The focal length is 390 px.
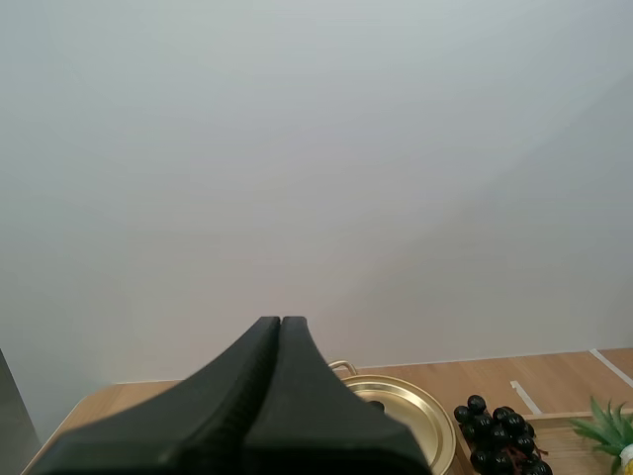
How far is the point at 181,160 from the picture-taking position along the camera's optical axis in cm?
51.4

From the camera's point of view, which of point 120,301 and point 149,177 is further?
point 120,301

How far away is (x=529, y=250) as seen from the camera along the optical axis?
578mm

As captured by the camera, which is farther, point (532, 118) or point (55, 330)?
point (55, 330)

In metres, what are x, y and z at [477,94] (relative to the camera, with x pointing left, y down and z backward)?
(-0.203, -0.179, -0.499)

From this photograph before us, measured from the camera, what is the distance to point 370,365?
633 millimetres

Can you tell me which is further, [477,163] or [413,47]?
[477,163]

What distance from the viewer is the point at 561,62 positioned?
1.613ft

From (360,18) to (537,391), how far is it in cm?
56.5

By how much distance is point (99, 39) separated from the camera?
46.0 centimetres

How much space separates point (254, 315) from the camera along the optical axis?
1.958ft

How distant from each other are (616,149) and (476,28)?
0.27 m

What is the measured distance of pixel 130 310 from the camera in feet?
1.93

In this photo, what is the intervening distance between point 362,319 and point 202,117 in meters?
0.38

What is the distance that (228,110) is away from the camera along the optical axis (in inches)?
19.44

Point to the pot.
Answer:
(406, 421)

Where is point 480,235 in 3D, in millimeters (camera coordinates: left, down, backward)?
(-233, 4, -566)

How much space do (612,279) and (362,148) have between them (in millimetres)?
450
